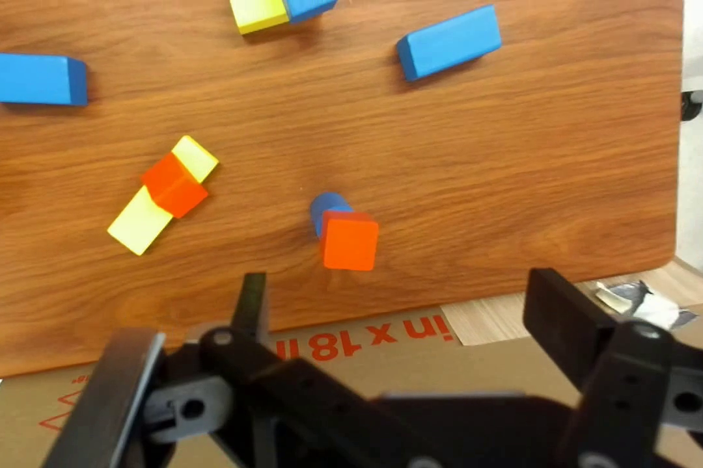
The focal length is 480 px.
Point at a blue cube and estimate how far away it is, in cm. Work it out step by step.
Position in the image: (12, 77)
Endpoints: (26, 102), (28, 54)
Apparent size = sqrt((28 - 26)^2 + (102 - 54)^2) = 48 px
Real size: about 2.9 cm
Distance from the camera = focal length * real size / apparent size = 480 * 2.9 / 48 = 29.0 cm
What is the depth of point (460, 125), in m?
0.345
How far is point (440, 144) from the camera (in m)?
0.348
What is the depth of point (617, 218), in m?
0.368
